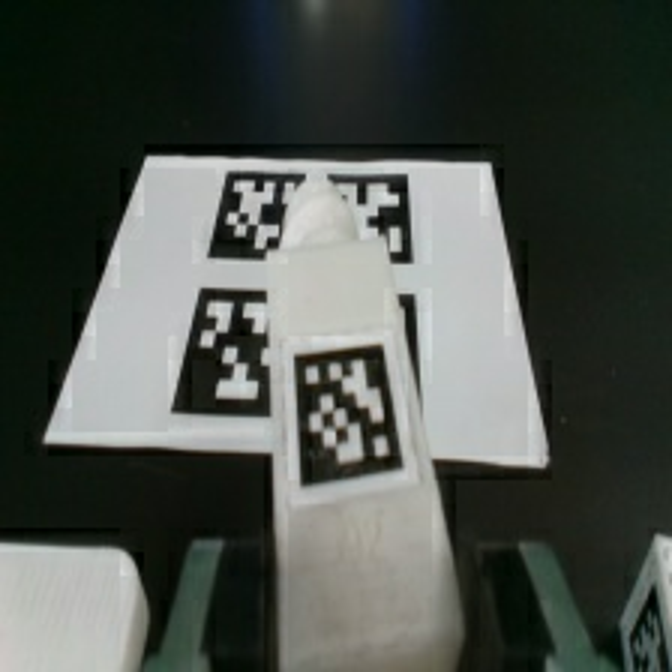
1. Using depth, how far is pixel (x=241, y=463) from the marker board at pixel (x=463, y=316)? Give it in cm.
11 cm.
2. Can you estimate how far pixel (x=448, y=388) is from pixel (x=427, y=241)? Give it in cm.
6 cm.
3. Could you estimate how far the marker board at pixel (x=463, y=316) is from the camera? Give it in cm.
23 cm.
